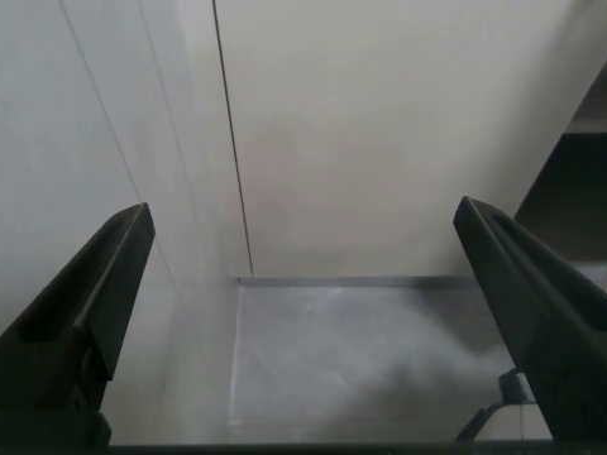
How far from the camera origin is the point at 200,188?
46.3 cm

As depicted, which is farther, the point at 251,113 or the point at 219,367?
the point at 219,367

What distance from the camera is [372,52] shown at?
16.40 inches

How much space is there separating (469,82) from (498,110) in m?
0.06

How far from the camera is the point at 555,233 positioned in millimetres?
687

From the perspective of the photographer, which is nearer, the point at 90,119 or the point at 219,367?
the point at 90,119

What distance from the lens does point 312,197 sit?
574 millimetres

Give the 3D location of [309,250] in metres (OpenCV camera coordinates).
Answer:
(0.007, 0.038, 0.670)

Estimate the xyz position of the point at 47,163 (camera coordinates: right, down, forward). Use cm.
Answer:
(-10.9, -2.7, 16.7)

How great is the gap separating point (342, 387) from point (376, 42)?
541mm

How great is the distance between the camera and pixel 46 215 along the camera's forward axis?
167mm

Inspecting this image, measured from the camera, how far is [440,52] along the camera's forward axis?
16.61 inches

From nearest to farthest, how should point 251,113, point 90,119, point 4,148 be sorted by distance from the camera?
point 4,148
point 90,119
point 251,113

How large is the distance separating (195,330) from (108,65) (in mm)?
297

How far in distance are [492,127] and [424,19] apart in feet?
0.55

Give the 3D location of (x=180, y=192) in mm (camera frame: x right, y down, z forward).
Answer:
(-116, -33, 379)

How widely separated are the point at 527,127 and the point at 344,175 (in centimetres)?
22.0

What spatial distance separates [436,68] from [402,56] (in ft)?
0.13

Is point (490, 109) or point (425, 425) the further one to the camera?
point (425, 425)

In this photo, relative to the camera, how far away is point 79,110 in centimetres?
19.4

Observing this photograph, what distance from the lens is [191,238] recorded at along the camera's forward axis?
42.5cm

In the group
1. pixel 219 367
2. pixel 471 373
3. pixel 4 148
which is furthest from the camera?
pixel 471 373

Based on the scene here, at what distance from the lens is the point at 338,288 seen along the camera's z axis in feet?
2.72
